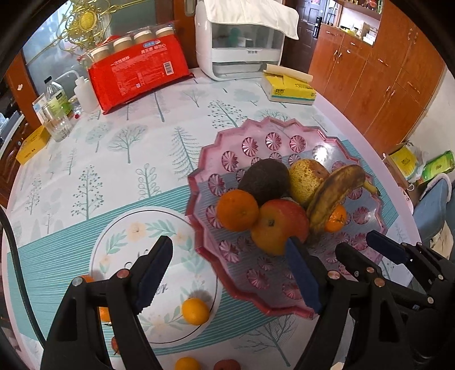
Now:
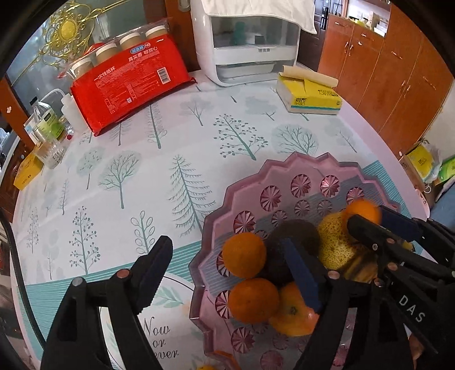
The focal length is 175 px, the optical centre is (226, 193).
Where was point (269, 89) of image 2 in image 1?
[255, 84]
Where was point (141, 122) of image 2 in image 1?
[147, 104]
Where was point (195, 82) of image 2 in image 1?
[193, 76]
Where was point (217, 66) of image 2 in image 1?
[213, 63]
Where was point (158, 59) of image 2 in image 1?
[165, 54]
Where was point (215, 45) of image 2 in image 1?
[213, 46]
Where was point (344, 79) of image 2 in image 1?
[331, 85]
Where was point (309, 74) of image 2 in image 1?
[289, 71]
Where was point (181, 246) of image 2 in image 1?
[178, 186]
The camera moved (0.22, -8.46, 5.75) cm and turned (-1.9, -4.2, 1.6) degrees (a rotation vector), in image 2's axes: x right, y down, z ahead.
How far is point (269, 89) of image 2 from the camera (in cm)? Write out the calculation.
Same point in image 1: (255, 84)
Lens distortion: too large to triangulate
Depth ≈ 37.8 cm
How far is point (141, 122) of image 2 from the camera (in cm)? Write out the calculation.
Same point in image 1: (147, 104)
Lens distortion: too large to triangulate
Depth ≈ 33.8 cm
